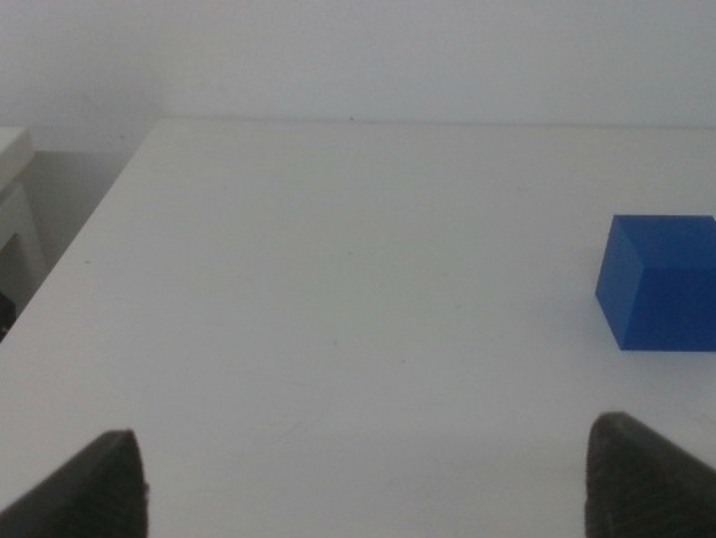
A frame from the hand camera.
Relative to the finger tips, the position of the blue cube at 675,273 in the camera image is higher.
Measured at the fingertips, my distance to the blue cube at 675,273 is 26 centimetres.
